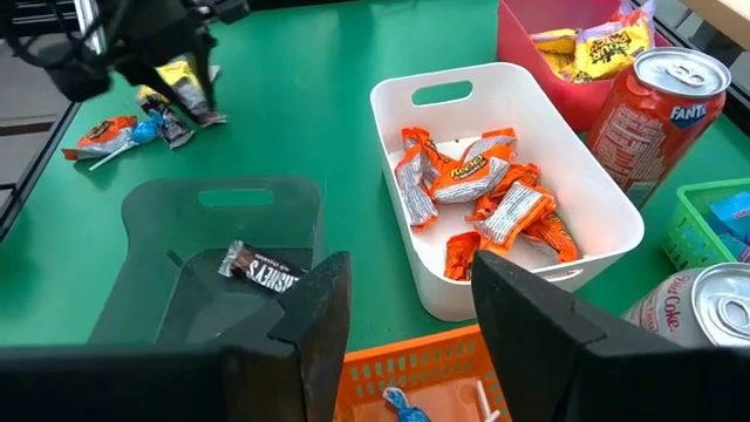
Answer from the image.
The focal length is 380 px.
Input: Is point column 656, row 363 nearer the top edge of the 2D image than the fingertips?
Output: No.
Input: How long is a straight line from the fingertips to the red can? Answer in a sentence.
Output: The red can lies roughly 23 cm from the fingertips.
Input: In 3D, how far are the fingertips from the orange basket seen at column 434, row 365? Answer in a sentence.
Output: The straight-line distance between the gripper tips and the orange basket is 14 cm.
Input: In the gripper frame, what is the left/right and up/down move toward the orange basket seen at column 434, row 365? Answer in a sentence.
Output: The sideways and vertical offset from the gripper's axis to the orange basket seen at column 434, row 365 is 3 cm to the right and 11 cm down.
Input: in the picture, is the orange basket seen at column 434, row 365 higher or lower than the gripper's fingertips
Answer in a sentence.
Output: In the picture, the orange basket seen at column 434, row 365 appears lower than the gripper's fingertips.
